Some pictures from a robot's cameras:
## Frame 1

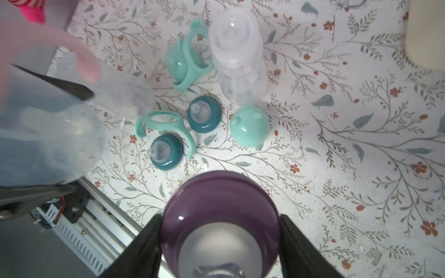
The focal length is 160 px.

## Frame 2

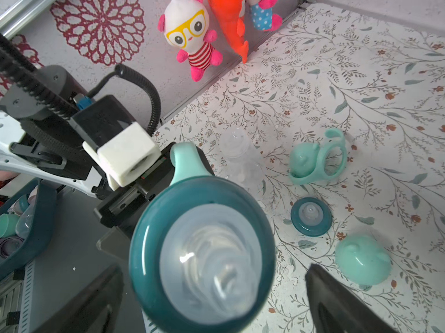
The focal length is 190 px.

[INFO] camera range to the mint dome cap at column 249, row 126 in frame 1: 9 in
